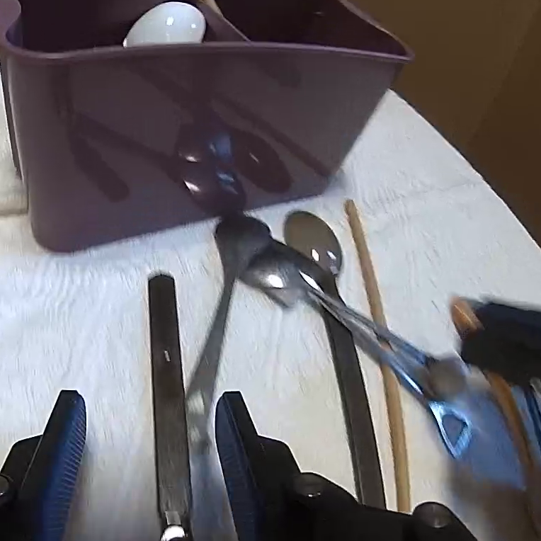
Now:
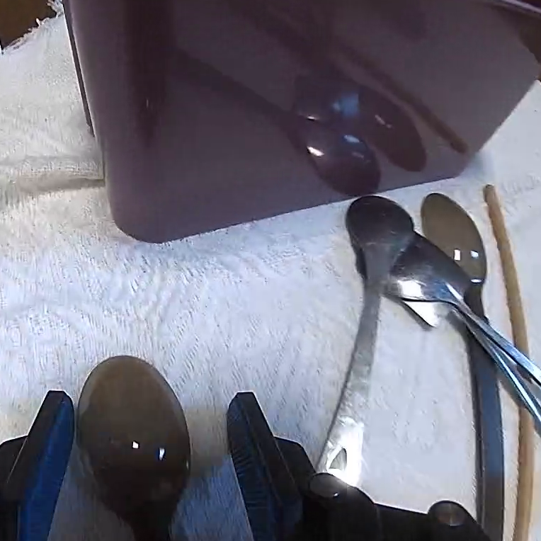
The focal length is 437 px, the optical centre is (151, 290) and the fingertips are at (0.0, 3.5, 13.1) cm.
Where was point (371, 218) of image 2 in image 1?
[235, 230]
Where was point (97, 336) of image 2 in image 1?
[21, 320]
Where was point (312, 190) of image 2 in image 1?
[189, 212]
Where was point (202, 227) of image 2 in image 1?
[102, 241]
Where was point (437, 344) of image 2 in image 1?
[296, 320]
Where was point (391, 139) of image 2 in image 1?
[257, 170]
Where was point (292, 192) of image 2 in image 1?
[173, 214]
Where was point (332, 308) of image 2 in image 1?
[203, 296]
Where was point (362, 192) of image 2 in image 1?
[229, 212]
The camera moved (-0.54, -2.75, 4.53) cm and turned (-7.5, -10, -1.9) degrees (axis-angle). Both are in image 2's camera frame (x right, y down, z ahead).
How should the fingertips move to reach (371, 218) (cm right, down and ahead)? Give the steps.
In image 1: (235, 230)
Lens distortion: too large to triangulate
Depth ≈ 16.0 cm
Right of the camera ≈ 9.0 cm
Down from the camera ≈ -3.0 cm
From the fingertips = (right, down, depth) - fingertips = (9.0, -3.0, 16.0) - (0.0, 3.5, 13.1) = (9.0, -6.5, 2.9) cm
Between the fingers? no
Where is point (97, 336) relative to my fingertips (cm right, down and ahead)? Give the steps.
In image 1: (21, 320)
Lens distortion: small
With the camera's turn undone = (21, 320) rotated by (7.5, 10, 1.9) degrees = (101, 260)
Disparity in y = 260 - 336 = -76 px
Pixels from centre = 260 - 290 = -30 px
Depth = (focal length * move down - pixels from centre * move ahead) / disparity = (437 * (-2.75) - (-30) * 4.53) / (-76) = (-1201.75 - (-135.9)) / (-76) = -1065.85 / (-76) = 14.0 cm
Right of the camera = (x - centre x) * depth / focal length = (97 - 151) * 14.0 / 437 = -1.7 cm
Down from the camera = (y - centre y) * depth / focal length = (336 - 290) * 14.0 / 437 = 1.5 cm
From the fingertips = (right, down, depth) - fingertips = (-1.7, 1.5, 14.0) - (0.0, 3.5, 13.1) = (-1.7, -2.0, 0.9) cm
Between the fingers? maybe
